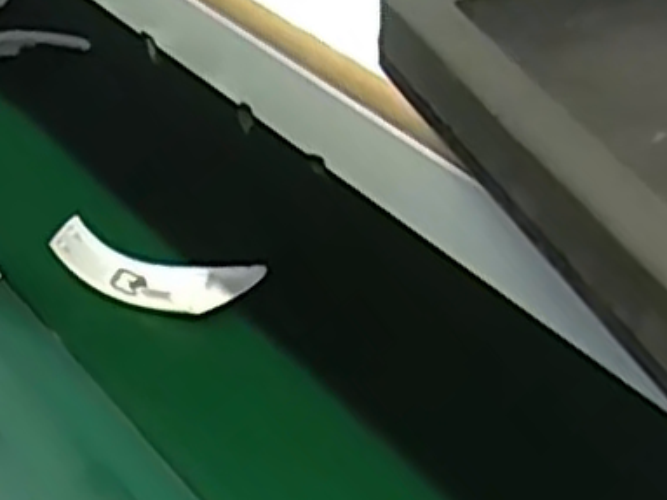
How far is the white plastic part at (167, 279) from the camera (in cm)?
97.2
